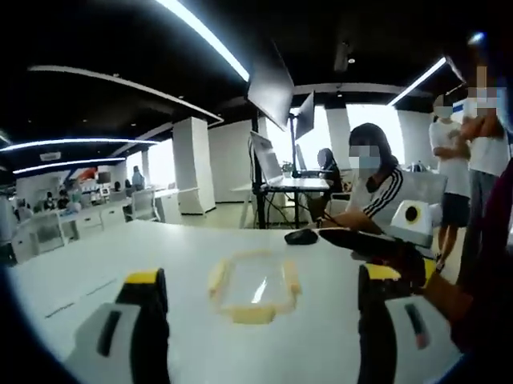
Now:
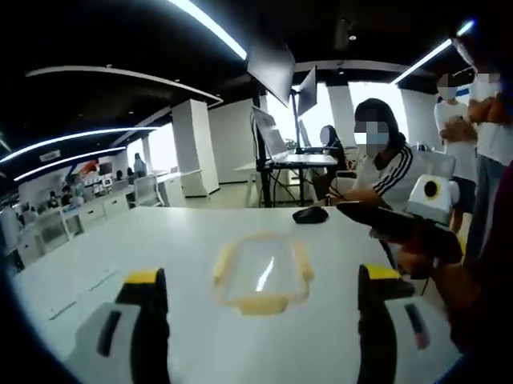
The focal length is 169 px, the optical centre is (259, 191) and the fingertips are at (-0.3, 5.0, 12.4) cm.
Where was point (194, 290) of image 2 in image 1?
[191, 300]
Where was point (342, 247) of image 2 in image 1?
[329, 266]
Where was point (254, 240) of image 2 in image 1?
[247, 257]
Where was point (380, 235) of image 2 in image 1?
[362, 257]
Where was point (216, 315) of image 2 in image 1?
[211, 323]
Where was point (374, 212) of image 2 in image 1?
[356, 236]
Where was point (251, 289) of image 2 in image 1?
[244, 300]
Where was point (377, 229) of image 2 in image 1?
[359, 251]
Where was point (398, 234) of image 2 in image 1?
[380, 255]
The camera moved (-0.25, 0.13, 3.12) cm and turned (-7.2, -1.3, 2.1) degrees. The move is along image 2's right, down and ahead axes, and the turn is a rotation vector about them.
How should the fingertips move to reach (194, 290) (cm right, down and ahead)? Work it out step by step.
In image 1: (191, 300)
Lens distortion: too large to triangulate
Depth by eye ≈ 23.5 cm
Right of the camera ≈ -11.1 cm
Down from the camera ≈ 16.9 cm
Offset = (right, down, depth) − fingertips = (-11.1, 16.9, 23.5) − (-0.3, 5.0, 12.4) = (-10.8, 11.9, 11.1) cm
Between the fingers? no
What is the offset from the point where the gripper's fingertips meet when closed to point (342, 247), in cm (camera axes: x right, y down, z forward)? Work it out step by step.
In image 1: (329, 266)
Lens distortion: too large to triangulate
Depth by eye ≈ 29.7 cm
Right of the camera ≈ 16.6 cm
Down from the camera ≈ 11.3 cm
Offset = (right, down, depth) − fingertips = (16.6, 11.3, 29.7) − (-0.3, 5.0, 12.4) = (16.9, 6.3, 17.3) cm
Between the fingers? no
